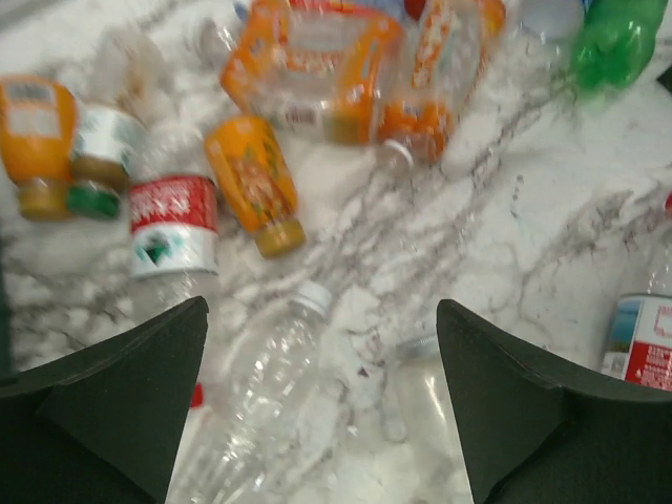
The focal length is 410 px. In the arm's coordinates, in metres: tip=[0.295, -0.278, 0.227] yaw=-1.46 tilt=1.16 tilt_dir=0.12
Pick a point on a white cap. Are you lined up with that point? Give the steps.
White cap: pixel (311, 294)
Going straight down, the gripper lands at: (336, 347)
Offset right in the image ≈ -0.020 m
Offset up in the image ≈ 0.039 m
Image right, in the arm's axes = (cos(yaw), sin(yaw)) = (cos(-1.46), sin(-1.46)) = (0.111, -0.994)
Image up, in the arm's axes = (-sin(yaw), cos(yaw)) = (0.994, 0.111)
Move = offset right × image right + offset up × image up = -0.020 × (0.111, -0.994) + 0.039 × (0.994, 0.111) = (0.037, 0.024) m
Target = tip + move = (0.295, -0.278) + (0.037, 0.024) = (0.332, -0.254) m
Length of the move = √(0.037² + 0.024²) = 0.044 m
Lined up (within 0.02 m)? 0.044 ≥ 0.02, so no
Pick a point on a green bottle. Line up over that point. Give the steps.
Green bottle: pixel (614, 46)
Going straight down, the gripper lands at: (336, 347)
Offset right in the image ≈ 0.230 m
Offset up in the image ≈ 0.236 m
Image right, in the arm's axes = (cos(yaw), sin(yaw)) = (cos(-1.46), sin(-1.46)) = (0.111, -0.994)
Image up, in the arm's axes = (-sin(yaw), cos(yaw)) = (0.994, 0.111)
Move = offset right × image right + offset up × image up = 0.230 × (0.111, -0.994) + 0.236 × (0.994, 0.111) = (0.260, -0.202) m
Target = tip + move = (0.295, -0.278) + (0.260, -0.202) = (0.555, -0.480) m
Length of the move = √(0.260² + (-0.202)²) = 0.329 m
Lined up to begin with (within 0.02 m)? 0.329 ≥ 0.02, so no
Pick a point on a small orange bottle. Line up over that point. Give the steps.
Small orange bottle: pixel (38, 109)
Going straight down, the gripper lands at: (336, 347)
Offset right in the image ≈ -0.253 m
Offset up in the image ≈ 0.193 m
Image right, in the arm's axes = (cos(yaw), sin(yaw)) = (cos(-1.46), sin(-1.46)) = (0.111, -0.994)
Image up, in the arm's axes = (-sin(yaw), cos(yaw)) = (0.994, 0.111)
Move = offset right × image right + offset up × image up = -0.253 × (0.111, -0.994) + 0.193 × (0.994, 0.111) = (0.164, 0.273) m
Target = tip + move = (0.295, -0.278) + (0.164, 0.273) = (0.459, -0.005) m
Length of the move = √(0.164² + 0.273²) = 0.318 m
Lined up to begin with (within 0.02 m)? 0.318 ≥ 0.02, so no
